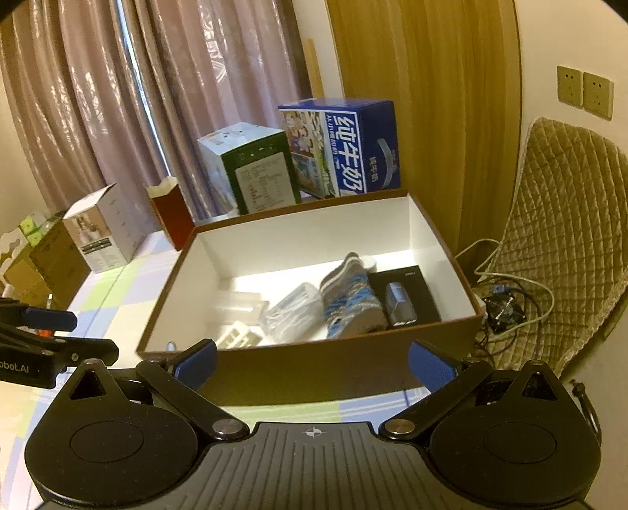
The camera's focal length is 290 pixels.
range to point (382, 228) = 44.7 cm
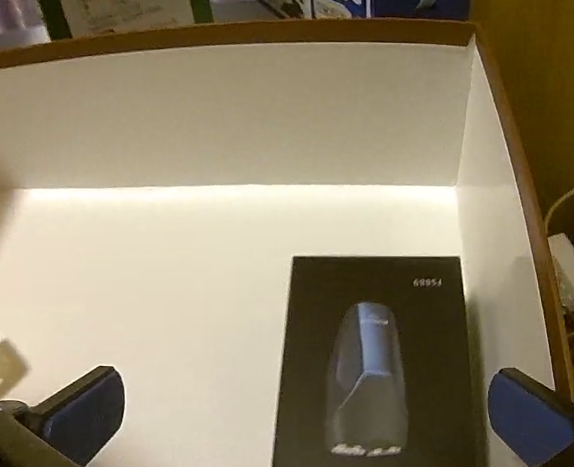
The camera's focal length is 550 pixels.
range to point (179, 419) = 26.3 cm
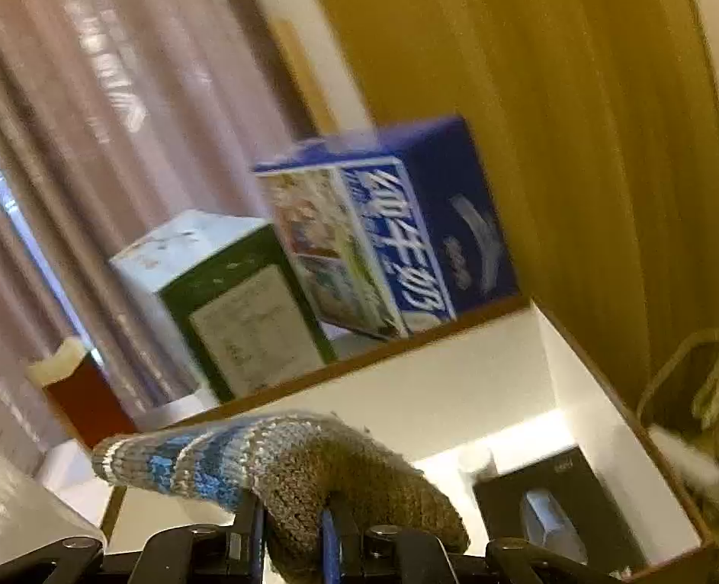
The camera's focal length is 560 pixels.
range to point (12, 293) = 139.4 cm
